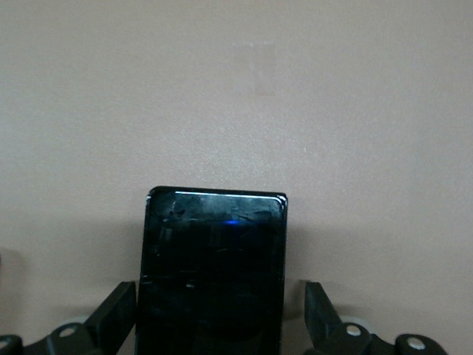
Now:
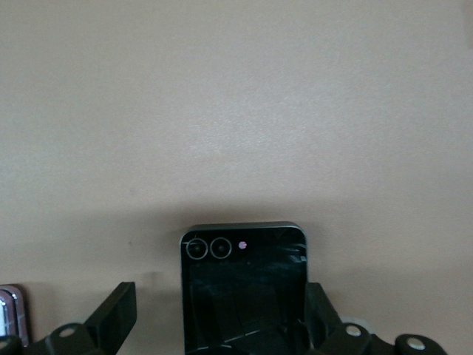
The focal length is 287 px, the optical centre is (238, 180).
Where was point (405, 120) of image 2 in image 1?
[140, 158]
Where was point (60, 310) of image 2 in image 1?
out of view
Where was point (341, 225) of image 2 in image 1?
[43, 261]
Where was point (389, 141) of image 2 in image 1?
[117, 178]
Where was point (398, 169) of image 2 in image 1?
[121, 211]
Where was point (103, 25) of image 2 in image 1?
out of view
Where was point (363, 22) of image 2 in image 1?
[117, 46]
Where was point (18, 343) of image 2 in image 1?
on the gripper
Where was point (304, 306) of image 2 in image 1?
on the gripper
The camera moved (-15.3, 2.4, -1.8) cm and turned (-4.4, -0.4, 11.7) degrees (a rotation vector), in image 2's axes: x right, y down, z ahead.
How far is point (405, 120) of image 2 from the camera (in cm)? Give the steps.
Match in image 1: (140, 158)
Lens distortion: small
Corrected for the turn = (140, 158) rotated by (4.4, 0.4, -11.7) degrees = (137, 156)
Parallax in x = 137 - 405 = -268 px
Pixels from centre = 137 - 238 = -101 px
Depth = (focal length · move right - pixels from centre · move ahead) / parallax = (287 · (-15.3) - (-101) · (-1.8)) / (-268) = (-4391.1 - 181.8) / (-268) = -4572.9 / (-268) = 17.1 cm
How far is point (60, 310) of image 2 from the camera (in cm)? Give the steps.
Match in image 1: out of view, so can't triangulate
Depth ≈ 17.2 cm
